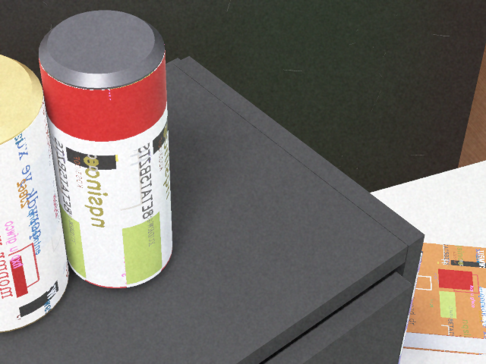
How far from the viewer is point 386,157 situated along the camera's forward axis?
1.669m

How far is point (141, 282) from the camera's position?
0.511 m

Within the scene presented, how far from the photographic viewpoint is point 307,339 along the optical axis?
1.683 feet

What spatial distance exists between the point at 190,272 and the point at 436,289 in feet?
1.969

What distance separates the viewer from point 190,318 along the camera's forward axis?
1.649 feet

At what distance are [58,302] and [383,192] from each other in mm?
754

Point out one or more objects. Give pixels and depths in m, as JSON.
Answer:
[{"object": "can", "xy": [109, 145], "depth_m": 0.444}]

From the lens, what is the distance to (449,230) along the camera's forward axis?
1.174 meters

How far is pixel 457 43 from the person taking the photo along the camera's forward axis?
1.556m

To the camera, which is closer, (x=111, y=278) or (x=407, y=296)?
(x=111, y=278)

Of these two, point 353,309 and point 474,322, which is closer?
point 353,309

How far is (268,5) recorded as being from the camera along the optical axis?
53.89 inches

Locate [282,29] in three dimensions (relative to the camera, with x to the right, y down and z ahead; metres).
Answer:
(0.054, -0.205, 1.406)

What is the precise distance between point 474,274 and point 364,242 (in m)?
0.582

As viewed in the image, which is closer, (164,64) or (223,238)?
(164,64)

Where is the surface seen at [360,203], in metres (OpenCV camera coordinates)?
(0.063, 0.012, 0.561)

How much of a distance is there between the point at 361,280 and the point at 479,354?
56.8 centimetres

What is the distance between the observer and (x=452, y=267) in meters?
1.098
